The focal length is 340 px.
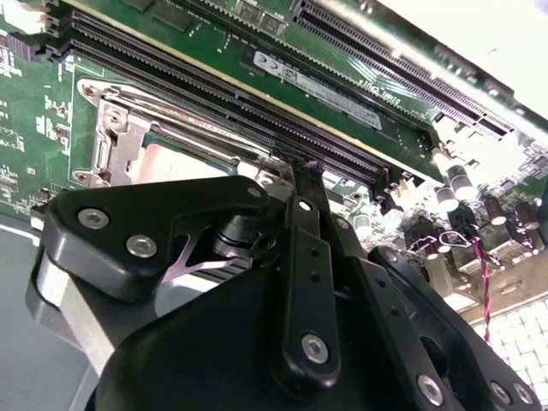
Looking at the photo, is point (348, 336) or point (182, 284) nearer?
point (348, 336)

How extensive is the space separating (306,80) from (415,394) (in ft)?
0.294

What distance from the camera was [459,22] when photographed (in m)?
0.044

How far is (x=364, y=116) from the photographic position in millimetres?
112

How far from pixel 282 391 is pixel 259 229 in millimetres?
59

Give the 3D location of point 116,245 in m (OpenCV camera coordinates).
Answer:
(-0.033, 0.009, 0.070)

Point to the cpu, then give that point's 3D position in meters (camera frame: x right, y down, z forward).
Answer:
(184, 157), at (-0.039, -0.020, 0.148)

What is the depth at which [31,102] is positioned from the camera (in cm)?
14.3

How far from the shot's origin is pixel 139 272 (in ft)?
0.224

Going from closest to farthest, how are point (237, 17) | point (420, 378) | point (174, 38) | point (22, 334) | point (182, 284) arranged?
point (420, 378)
point (174, 38)
point (237, 17)
point (22, 334)
point (182, 284)

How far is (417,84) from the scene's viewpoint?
11.1 cm

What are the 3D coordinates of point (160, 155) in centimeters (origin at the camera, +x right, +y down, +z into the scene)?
(-4.9, -2.1, 14.8)

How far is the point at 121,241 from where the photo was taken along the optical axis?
0.072 meters

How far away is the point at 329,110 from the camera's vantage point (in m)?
0.105

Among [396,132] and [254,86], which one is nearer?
[254,86]

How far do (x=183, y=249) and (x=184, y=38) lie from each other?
2.32 inches

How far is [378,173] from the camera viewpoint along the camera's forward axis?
0.151 m

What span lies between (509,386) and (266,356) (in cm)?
6.1
